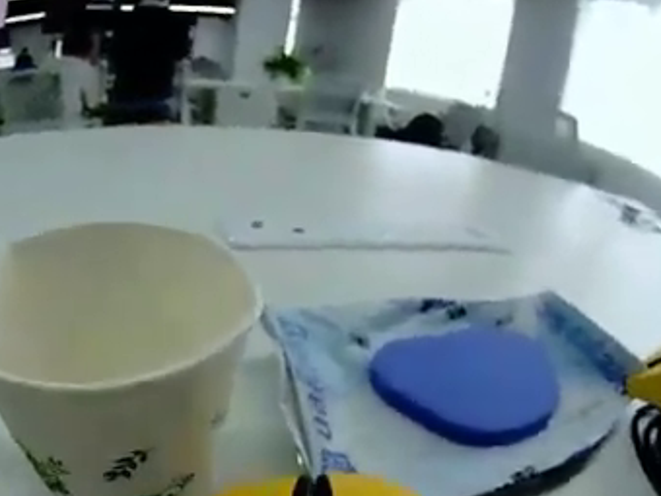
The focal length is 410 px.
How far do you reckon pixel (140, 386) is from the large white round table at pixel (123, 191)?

37.2 centimetres

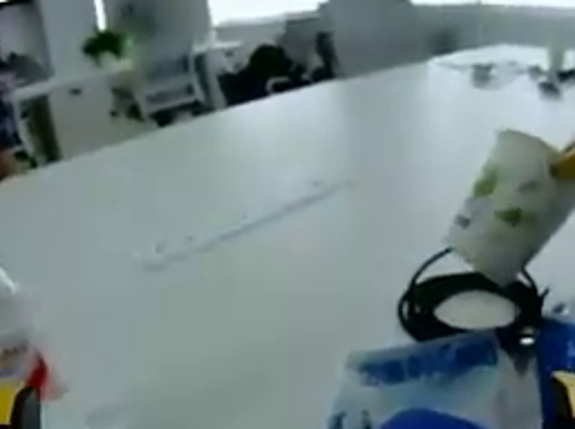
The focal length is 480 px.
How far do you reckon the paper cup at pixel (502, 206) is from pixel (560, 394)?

17.1 centimetres

